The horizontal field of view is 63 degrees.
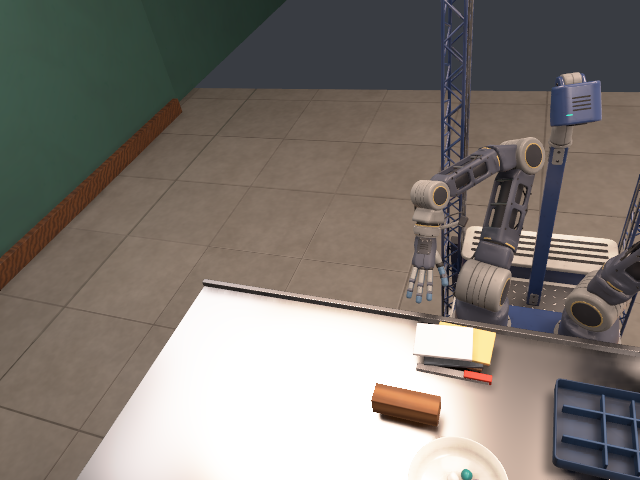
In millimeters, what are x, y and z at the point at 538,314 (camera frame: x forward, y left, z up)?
(1453, -612, -209)

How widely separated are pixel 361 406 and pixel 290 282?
162.5 cm

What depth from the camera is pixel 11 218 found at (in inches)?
123.46

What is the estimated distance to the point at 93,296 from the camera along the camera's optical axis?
290.4cm

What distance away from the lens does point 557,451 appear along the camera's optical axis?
1.01 metres

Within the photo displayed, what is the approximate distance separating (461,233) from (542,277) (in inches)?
11.55

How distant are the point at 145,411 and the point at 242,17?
5.12m

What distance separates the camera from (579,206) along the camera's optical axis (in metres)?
2.84

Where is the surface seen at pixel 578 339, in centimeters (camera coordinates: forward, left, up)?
(116.6, -58.1, -22.3)

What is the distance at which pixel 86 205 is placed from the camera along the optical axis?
142.04 inches

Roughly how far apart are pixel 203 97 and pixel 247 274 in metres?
2.43

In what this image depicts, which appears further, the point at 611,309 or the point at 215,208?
the point at 215,208

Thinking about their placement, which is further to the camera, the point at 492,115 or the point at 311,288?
the point at 492,115

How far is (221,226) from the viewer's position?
320.2cm

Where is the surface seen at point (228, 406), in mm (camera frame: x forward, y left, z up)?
(1198, 211, -384)

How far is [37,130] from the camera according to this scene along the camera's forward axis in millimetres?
3237

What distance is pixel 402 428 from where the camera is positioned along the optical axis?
3.585ft

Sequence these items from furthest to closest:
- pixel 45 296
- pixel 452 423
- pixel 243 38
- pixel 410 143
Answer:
1. pixel 243 38
2. pixel 410 143
3. pixel 45 296
4. pixel 452 423

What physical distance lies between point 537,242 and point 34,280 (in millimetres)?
2863

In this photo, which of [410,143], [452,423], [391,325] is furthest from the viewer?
[410,143]

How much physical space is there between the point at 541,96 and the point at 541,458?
3341mm

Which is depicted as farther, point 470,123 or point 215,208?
point 470,123

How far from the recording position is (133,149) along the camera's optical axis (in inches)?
156.83
